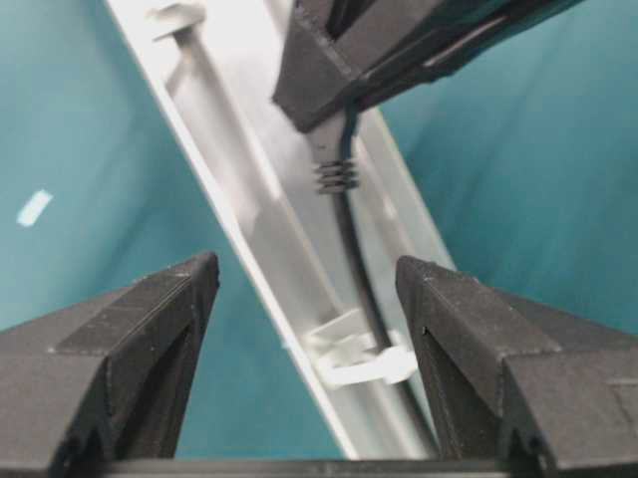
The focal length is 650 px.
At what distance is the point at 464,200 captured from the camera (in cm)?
25.1

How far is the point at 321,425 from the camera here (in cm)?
24.1

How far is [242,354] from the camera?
237 mm

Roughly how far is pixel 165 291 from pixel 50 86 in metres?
0.14

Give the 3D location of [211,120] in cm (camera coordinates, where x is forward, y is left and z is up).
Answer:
(21.7, 3.5, 4.3)

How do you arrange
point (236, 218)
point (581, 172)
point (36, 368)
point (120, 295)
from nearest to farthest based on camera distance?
point (36, 368)
point (120, 295)
point (236, 218)
point (581, 172)

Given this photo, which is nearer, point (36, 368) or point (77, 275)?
point (36, 368)

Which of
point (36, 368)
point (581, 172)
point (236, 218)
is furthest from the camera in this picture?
point (581, 172)

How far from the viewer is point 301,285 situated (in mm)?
224

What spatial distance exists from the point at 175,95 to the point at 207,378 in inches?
3.96

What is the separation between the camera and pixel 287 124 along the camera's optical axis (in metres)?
0.22

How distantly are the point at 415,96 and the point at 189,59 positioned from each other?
86mm

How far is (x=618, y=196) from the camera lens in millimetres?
262

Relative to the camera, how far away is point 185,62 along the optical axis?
213 millimetres

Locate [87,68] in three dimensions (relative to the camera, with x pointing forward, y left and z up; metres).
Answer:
(0.226, 0.080, 0.063)

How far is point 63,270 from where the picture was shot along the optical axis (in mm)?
226

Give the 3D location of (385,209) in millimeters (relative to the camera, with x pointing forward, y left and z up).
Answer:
(223, -24, 14)

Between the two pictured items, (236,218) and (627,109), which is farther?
(627,109)

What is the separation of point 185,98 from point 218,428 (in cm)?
11.8

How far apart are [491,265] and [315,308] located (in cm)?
7.6

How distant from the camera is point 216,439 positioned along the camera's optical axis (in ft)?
0.77

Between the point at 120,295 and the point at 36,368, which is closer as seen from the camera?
the point at 36,368
